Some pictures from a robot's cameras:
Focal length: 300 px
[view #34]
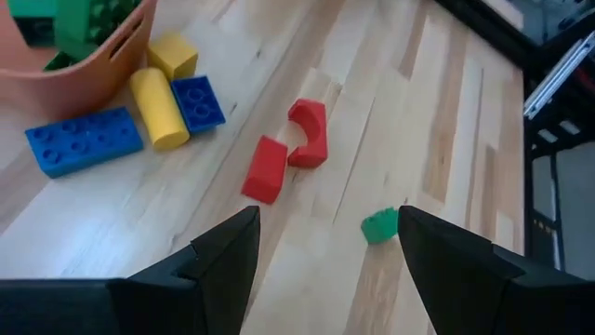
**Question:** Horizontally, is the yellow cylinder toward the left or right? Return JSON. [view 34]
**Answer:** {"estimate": "left"}

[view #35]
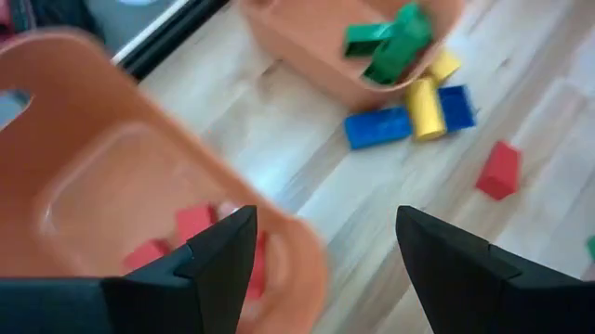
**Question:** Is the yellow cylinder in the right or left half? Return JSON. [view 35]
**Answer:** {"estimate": "right"}

